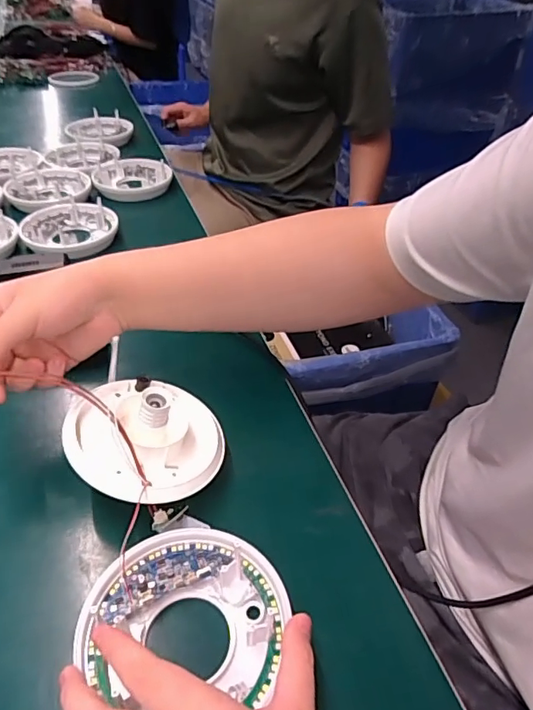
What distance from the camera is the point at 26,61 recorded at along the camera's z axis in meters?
1.390

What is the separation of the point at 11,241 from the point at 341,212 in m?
0.469

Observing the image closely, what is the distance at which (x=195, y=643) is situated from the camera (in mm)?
334

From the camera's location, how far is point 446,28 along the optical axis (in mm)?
1640

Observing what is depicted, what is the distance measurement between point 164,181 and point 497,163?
2.046ft

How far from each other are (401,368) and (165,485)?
0.489 m

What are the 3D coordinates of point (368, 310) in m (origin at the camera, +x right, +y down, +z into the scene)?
(0.089, -0.039, 0.447)

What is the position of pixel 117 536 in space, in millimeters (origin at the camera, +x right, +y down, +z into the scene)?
(-115, 141, 395)

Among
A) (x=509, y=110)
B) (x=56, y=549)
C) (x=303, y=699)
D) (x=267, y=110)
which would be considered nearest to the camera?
(x=303, y=699)

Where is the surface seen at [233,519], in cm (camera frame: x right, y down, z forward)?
(-2.6, 13.0, 40.2)

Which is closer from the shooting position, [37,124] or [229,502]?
[229,502]

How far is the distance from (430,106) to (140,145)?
3.890 ft

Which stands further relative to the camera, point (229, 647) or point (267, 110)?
point (267, 110)

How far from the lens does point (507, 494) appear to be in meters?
0.371

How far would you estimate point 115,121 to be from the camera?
103.9 centimetres

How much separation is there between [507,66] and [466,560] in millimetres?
1887

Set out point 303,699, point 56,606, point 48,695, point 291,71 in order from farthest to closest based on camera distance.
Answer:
point 291,71
point 56,606
point 48,695
point 303,699

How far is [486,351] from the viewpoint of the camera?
2.675ft

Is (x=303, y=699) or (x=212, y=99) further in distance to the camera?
(x=212, y=99)

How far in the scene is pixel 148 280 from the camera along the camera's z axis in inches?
16.38

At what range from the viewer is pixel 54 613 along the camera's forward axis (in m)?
0.343

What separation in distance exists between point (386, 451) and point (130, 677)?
1.300 feet

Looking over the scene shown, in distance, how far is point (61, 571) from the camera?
0.368 meters
